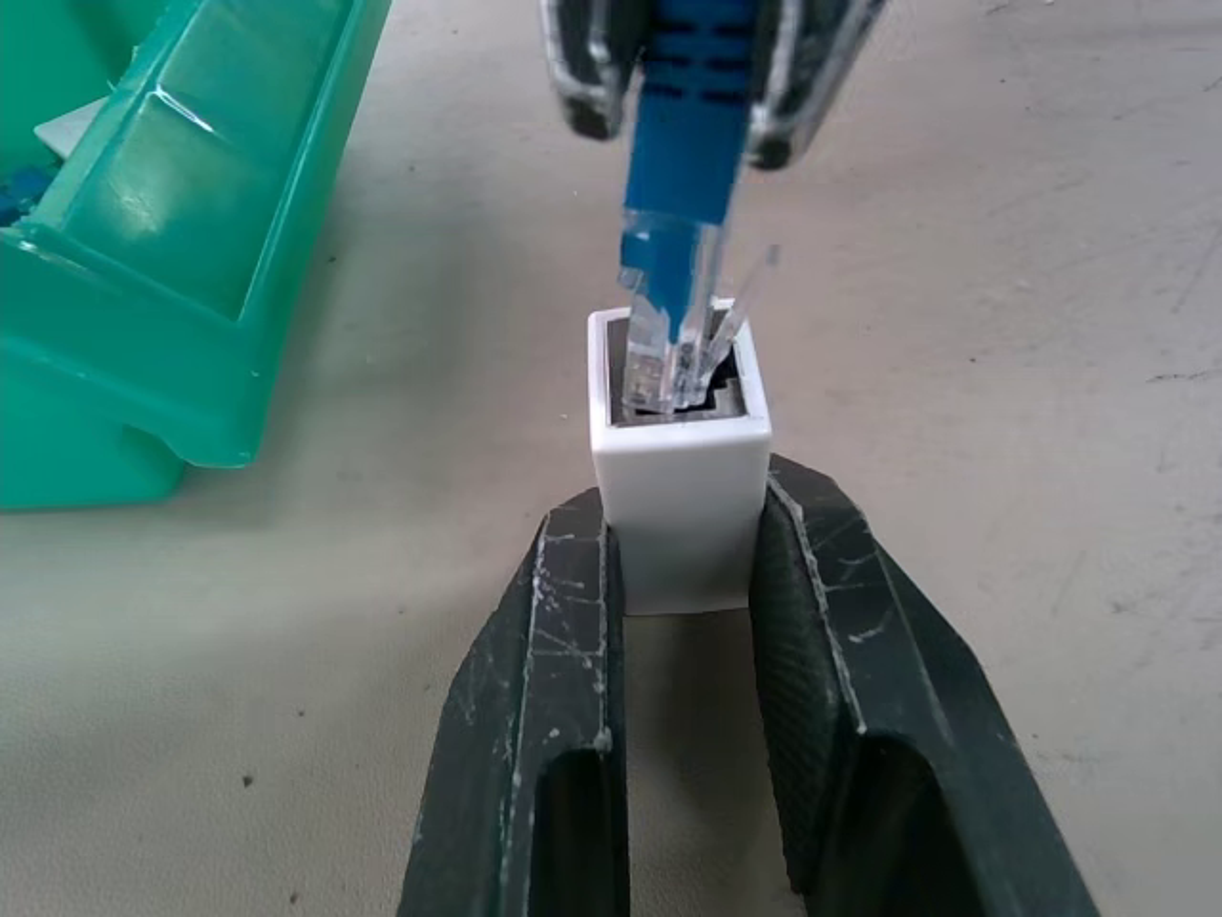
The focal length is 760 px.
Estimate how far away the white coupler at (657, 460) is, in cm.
7.9
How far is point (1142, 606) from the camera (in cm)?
9.0
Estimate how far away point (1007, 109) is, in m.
0.150
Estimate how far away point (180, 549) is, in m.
0.105
